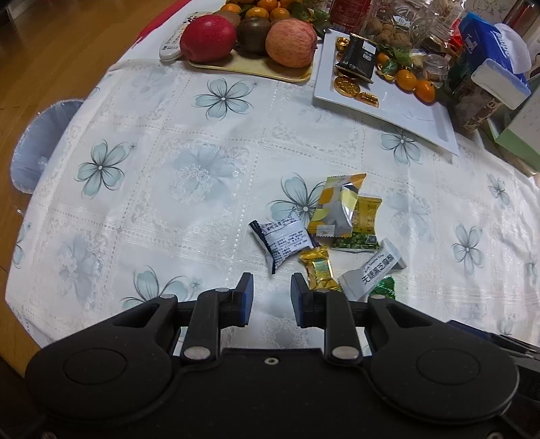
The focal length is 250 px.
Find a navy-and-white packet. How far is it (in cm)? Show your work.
Pixel: (285, 241)
Opposite edges: (264, 246), (305, 227)
Size in the image = sqrt((305 - 264)**2 + (246 - 227)**2) = 45 px
True size ~ 4.2 cm
Distance from the camera = focal length * true size / size in the image = 250 * 4.2 / 45 = 23.3 cm
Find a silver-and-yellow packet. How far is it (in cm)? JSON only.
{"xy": [338, 206], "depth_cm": 23.5}
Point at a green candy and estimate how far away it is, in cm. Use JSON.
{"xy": [383, 287], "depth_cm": 23.8}
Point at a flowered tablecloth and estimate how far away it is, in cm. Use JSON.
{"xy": [188, 176], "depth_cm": 26.0}
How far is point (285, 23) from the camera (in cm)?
26.8
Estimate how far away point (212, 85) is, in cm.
30.5
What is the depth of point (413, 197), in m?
0.289
